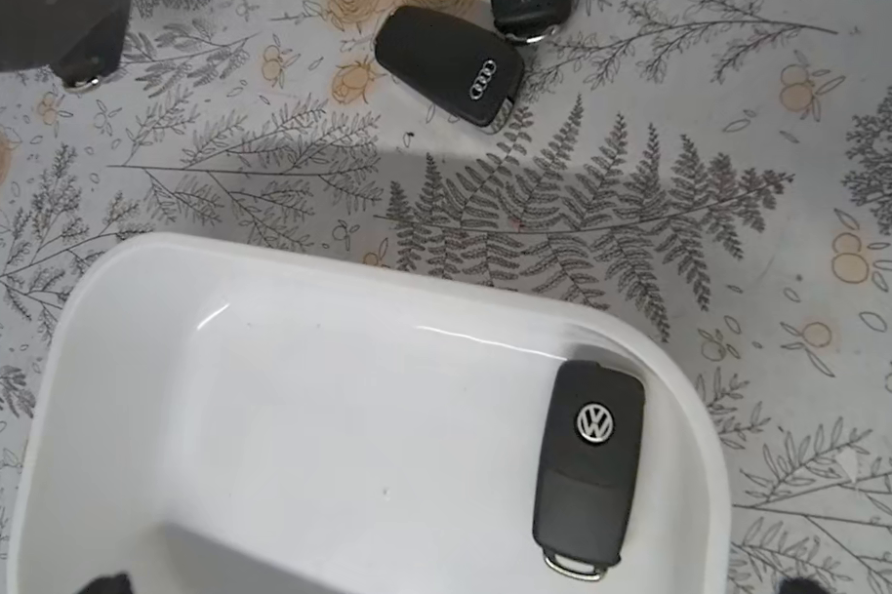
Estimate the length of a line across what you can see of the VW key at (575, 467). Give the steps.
Physical size: about 3.3 cm
Endpoints: (539, 462), (637, 477)
Size in the image = sqrt((637 - 539)^2 + (477 - 462)^2) = 99 px
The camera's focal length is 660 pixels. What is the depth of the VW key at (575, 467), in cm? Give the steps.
Depth = focal length * physical size / size in the image = 660 * 3.3 / 99 = 22.0 cm
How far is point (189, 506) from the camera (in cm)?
30.0
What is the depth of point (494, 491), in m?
0.254
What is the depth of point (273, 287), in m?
0.300
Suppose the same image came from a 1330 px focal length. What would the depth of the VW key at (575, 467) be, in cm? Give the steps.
Depth = focal length * physical size / size in the image = 1330 * 3.3 / 99 = 44.3 cm
